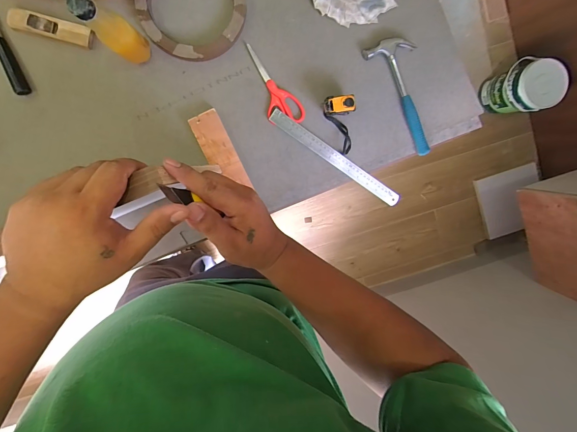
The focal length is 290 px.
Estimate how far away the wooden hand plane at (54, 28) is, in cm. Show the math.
Endpoints: (6, 16), (92, 38)
True size ≈ 16.7 cm
Apparent size = √((92 − 6)² + (38 − 16)²) = 89 px
Depth = focal length × true size ÷ apparent size = 290 × 16.7 ÷ 89 = 54.4 cm
